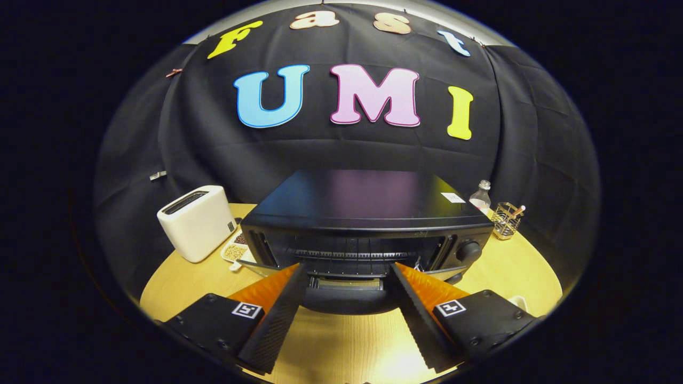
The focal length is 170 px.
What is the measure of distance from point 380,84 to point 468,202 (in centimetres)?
63.4

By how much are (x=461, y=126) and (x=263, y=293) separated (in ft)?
3.081

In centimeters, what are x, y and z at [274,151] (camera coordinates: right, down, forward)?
(-28.8, -21.9, 63.1)

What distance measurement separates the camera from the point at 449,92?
560mm

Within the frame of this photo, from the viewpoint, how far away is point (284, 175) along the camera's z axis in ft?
2.223

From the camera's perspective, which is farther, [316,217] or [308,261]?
[308,261]

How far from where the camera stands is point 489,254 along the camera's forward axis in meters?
0.335

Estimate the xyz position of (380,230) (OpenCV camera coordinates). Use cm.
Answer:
(3.5, 3.8, 17.8)

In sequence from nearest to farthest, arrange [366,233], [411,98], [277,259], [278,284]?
1. [278,284]
2. [366,233]
3. [277,259]
4. [411,98]

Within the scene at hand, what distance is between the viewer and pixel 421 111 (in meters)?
0.605

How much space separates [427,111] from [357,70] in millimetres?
354

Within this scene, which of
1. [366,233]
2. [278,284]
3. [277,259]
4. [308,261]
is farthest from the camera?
[308,261]

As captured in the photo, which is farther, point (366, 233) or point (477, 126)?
point (477, 126)

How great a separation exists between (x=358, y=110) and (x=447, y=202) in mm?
558

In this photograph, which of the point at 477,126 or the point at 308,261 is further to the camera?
the point at 477,126

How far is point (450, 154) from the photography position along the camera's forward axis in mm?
693

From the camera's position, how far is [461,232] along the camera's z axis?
0.179m

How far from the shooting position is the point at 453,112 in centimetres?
60.5

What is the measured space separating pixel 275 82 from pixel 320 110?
0.248 meters

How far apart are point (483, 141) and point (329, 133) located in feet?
2.629

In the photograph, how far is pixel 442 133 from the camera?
25.60 inches

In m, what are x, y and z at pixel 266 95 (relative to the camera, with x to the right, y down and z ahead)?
(-0.323, -0.478, 0.526)

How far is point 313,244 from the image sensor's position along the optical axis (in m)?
0.350
